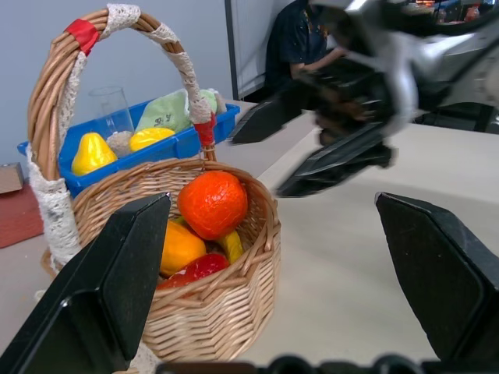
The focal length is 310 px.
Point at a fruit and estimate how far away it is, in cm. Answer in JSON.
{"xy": [212, 202], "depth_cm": 29.9}
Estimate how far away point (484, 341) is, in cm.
6.0
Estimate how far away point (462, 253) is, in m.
0.06
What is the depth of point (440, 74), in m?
0.21
